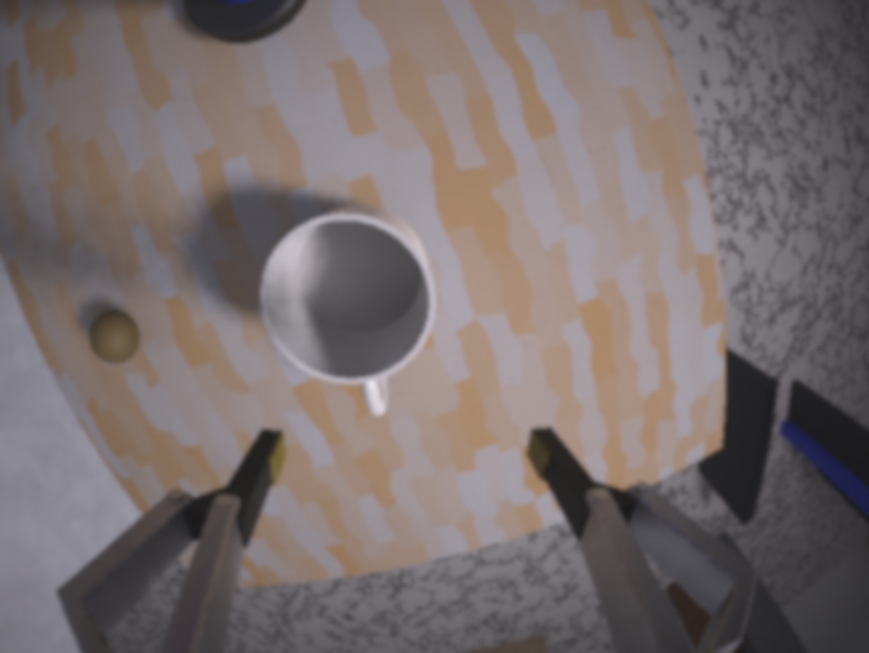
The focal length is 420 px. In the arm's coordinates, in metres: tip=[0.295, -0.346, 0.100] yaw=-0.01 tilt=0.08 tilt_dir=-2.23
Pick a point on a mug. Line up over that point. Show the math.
Mug: at (349, 298)
Going straight down, the gripper lands at: (407, 361)
Offset right in the picture: about -0.038 m
Offset up in the picture: about 0.013 m
Picture right, in the arm's axes = (cos(yaw), sin(yaw)) = (cos(-0.01), sin(-0.01)) = (1.000, -0.010)
Picture up, in the arm's axes = (-sin(yaw), cos(yaw)) = (0.010, 1.000)
Move = offset right * picture right + offset up * picture up = -0.038 * (1.000, -0.010) + 0.013 * (0.010, 1.000) = (-0.038, 0.013) m
Goal = tip + move = (0.295, -0.346) + (-0.038, 0.013) = (0.257, -0.333) m
Distance to move = sqrt((-0.038)^2 + 0.013^2) = 0.040 m
Lined up to begin with (within 0.02 m)? 0.040 >= 0.02, so no
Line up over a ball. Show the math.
Ball: at (113, 337)
Going straight down, the gripper lands at: (407, 361)
Offset right in the picture: about -0.212 m
Offset up in the picture: about -0.010 m, after correcting for the viewing angle (in raw pixels, the point is above the landing spot)
Picture right, in the arm's axes = (cos(yaw), sin(yaw)) = (cos(-0.01), sin(-0.01)) = (1.000, -0.010)
Picture up, in the arm's axes = (-sin(yaw), cos(yaw)) = (0.010, 1.000)
Move = offset right * picture right + offset up * picture up = -0.212 * (1.000, -0.010) + (-0.010) * (0.010, 1.000) = (-0.212, -0.008) m
Goal = tip + move = (0.295, -0.346) + (-0.212, -0.008) = (0.083, -0.354) m
Distance to move = sqrt((-0.212)^2 + (-0.008)^2) = 0.212 m
Lined up to begin with (within 0.02 m)? 0.212 >= 0.02, so no
